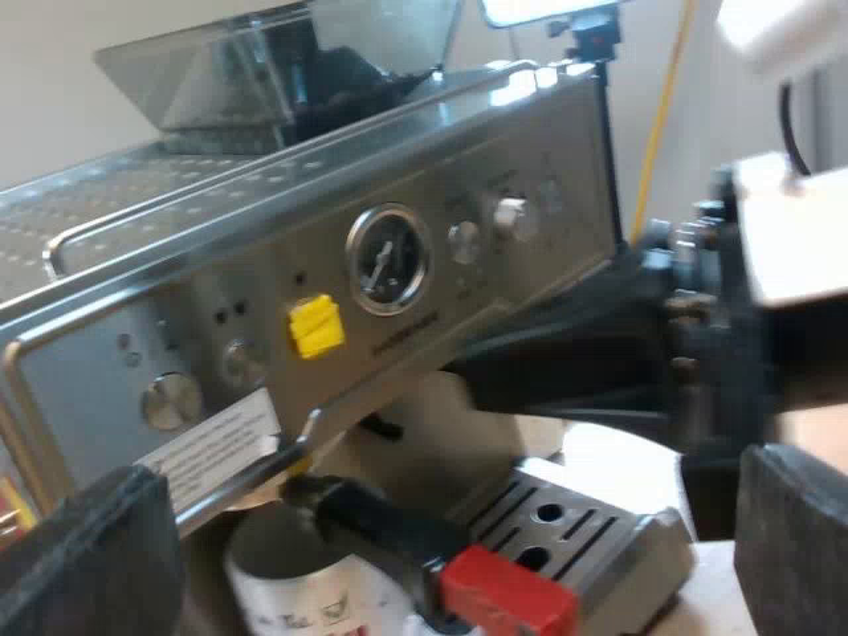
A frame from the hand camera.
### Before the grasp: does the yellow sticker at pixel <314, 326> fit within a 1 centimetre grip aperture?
no

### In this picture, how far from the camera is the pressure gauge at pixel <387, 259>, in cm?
I'd estimate 32.4 centimetres.

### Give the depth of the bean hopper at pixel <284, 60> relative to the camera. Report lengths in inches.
13.6 inches.

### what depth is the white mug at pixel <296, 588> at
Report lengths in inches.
It's roughly 14.4 inches from the lens.

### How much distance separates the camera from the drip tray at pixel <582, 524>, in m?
Depth: 0.500 metres.

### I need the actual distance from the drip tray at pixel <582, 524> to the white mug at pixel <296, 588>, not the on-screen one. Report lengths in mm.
approx 204 millimetres

